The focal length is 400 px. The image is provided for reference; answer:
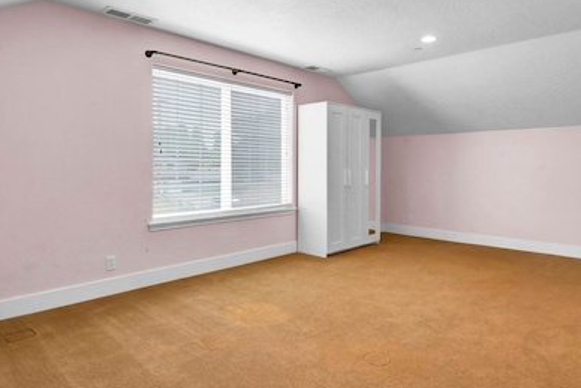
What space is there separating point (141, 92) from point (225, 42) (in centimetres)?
107

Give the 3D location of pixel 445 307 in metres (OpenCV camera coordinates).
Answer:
(1.34, 0.96, 3.44)

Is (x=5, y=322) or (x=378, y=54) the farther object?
(x=378, y=54)

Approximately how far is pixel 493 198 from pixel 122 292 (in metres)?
5.08

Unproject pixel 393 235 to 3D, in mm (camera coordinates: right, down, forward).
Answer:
(1790, 698, 6882)

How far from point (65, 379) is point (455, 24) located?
13.3 ft

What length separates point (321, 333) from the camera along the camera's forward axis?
2.99 metres

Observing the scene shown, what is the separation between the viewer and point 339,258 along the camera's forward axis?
525 centimetres

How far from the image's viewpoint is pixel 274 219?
209 inches

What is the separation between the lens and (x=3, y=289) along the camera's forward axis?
3.39 metres

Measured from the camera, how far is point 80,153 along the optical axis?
3681 mm

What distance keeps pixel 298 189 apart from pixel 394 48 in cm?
224

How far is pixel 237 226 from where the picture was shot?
4894 mm

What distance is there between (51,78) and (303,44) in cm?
243

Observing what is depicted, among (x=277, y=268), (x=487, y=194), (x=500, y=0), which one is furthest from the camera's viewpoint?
(x=487, y=194)

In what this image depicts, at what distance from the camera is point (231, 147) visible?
480 centimetres

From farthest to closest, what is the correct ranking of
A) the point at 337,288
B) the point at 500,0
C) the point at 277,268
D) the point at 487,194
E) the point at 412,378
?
1. the point at 487,194
2. the point at 277,268
3. the point at 337,288
4. the point at 500,0
5. the point at 412,378

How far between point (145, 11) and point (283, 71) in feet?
6.97

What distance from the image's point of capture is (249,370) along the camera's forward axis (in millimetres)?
2505

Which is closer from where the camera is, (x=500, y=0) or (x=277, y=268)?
(x=500, y=0)

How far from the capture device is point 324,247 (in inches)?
209

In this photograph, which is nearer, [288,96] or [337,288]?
[337,288]

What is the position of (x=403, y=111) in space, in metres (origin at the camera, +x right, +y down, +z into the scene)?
(1.83, -1.34, 6.22)
